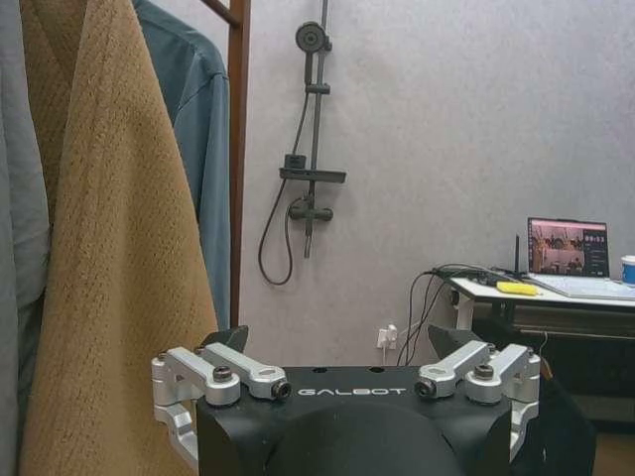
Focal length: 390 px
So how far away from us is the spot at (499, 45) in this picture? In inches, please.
65.6
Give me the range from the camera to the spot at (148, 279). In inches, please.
12.4
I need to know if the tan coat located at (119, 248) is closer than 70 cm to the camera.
Yep.
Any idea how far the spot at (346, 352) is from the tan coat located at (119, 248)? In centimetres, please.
163.1
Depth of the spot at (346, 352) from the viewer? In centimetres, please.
181.8
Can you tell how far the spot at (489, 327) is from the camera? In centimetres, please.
145.8
